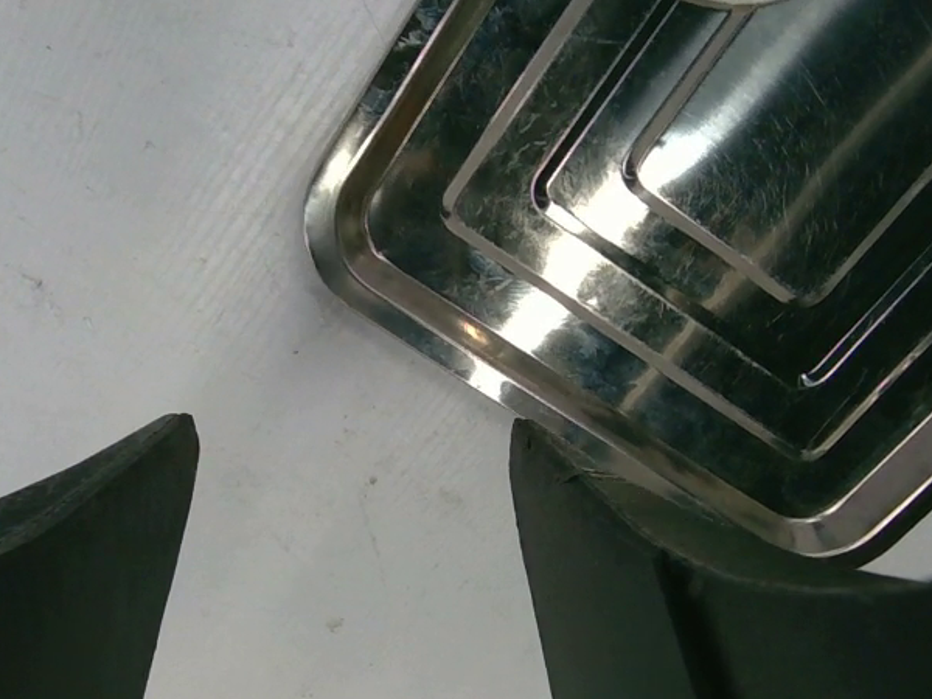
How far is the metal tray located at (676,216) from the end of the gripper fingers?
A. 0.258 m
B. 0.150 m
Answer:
B
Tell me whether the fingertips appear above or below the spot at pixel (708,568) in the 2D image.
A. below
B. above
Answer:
B
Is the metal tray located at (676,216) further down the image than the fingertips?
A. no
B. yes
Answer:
A
